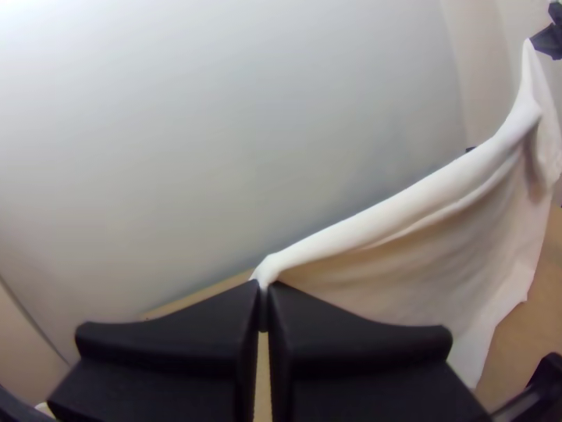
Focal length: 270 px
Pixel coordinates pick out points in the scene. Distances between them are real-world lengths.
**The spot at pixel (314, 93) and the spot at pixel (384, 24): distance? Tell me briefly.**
They're about 40.3 centimetres apart.

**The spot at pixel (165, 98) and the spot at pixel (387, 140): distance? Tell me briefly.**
They're about 68.0 centimetres apart.

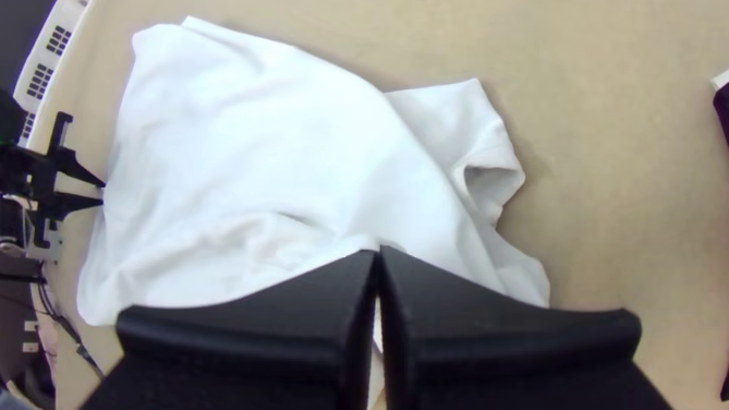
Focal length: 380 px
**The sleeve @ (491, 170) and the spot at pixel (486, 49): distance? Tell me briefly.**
They're about 10.7 centimetres apart.

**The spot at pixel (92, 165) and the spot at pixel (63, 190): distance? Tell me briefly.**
They're about 10.1 centimetres apart.

